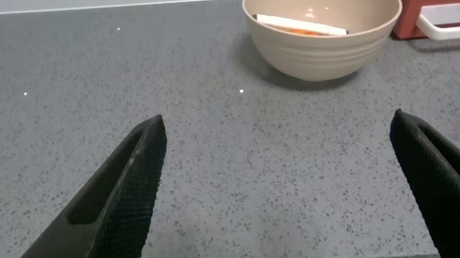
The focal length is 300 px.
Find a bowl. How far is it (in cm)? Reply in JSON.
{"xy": [345, 1], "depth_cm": 44.7}
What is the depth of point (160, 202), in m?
0.297
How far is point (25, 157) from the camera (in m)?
0.345
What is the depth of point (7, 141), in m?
0.365
